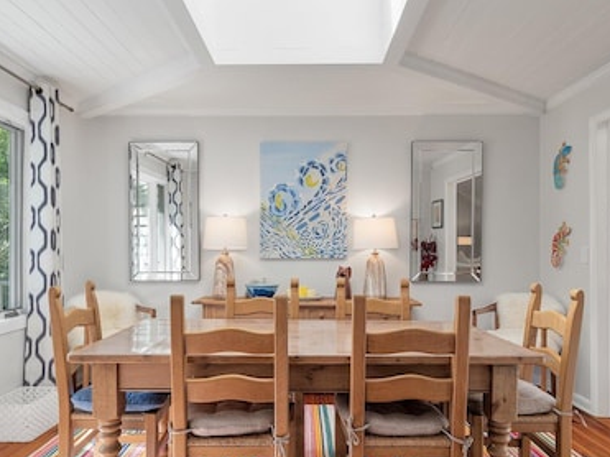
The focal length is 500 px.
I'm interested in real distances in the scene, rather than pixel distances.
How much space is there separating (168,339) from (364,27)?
8.35ft

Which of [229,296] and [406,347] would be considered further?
[229,296]

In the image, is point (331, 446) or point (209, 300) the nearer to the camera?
point (331, 446)

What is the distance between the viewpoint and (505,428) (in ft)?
6.13

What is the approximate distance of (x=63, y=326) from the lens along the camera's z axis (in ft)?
6.96

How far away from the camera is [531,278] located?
424 centimetres

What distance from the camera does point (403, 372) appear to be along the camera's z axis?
76.4 inches

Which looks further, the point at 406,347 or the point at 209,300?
the point at 209,300

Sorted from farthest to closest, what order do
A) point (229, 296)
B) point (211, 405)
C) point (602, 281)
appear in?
point (602, 281) → point (229, 296) → point (211, 405)

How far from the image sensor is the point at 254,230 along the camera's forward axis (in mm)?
4358

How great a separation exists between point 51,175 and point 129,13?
1318 millimetres

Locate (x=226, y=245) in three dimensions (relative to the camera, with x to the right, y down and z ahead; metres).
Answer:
(-0.64, 0.15, 4.09)

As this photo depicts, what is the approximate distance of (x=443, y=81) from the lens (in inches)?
148

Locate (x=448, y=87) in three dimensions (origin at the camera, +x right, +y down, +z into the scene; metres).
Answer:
(1.11, -1.08, 3.91)

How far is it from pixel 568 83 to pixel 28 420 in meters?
4.37

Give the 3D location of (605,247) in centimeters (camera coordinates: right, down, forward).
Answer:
(214, 14, 346)

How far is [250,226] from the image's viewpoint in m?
4.36

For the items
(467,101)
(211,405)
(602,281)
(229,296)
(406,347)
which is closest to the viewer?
(406,347)

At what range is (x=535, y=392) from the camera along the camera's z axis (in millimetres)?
2145

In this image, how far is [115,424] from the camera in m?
1.94

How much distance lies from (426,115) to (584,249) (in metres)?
1.69

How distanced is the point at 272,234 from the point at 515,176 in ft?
7.09

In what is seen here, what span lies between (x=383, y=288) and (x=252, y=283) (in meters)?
1.12
